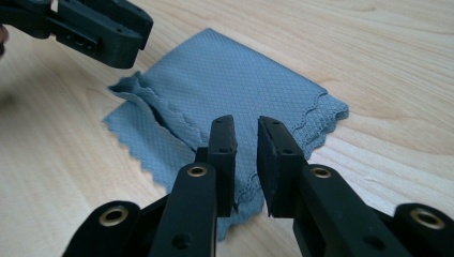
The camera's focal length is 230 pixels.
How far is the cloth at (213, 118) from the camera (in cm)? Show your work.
True size ≈ 11.9 cm
Edge pixels: (156, 181), (268, 59)
Apparent size = √((268 - 156)² + (181 - 59)²) = 166 px
Depth = focal length · true size / apparent size = 230 · 11.9 / 166 = 16.5 cm
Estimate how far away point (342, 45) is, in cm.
18.8
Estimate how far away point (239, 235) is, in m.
0.123
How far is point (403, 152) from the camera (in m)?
0.135
